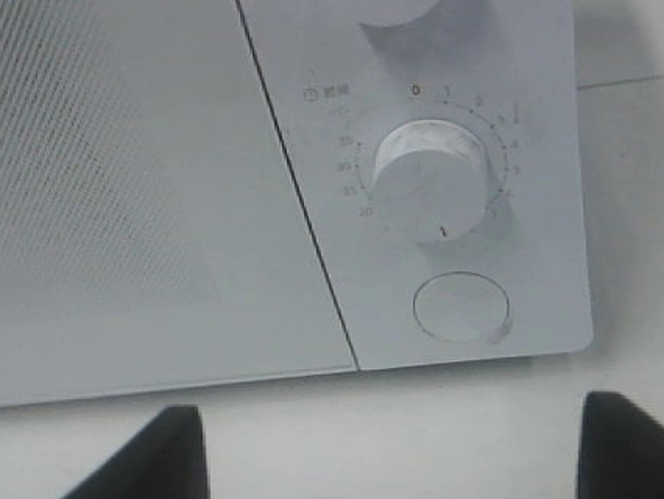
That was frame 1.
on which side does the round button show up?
right
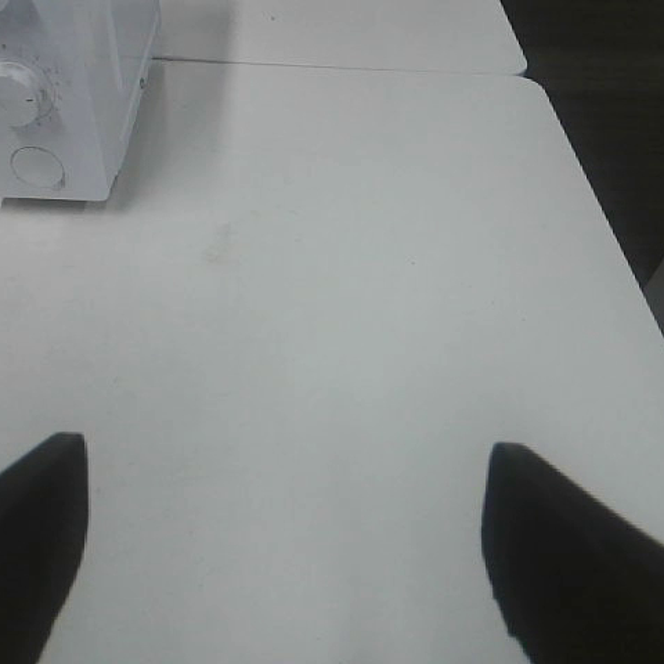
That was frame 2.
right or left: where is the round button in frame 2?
left
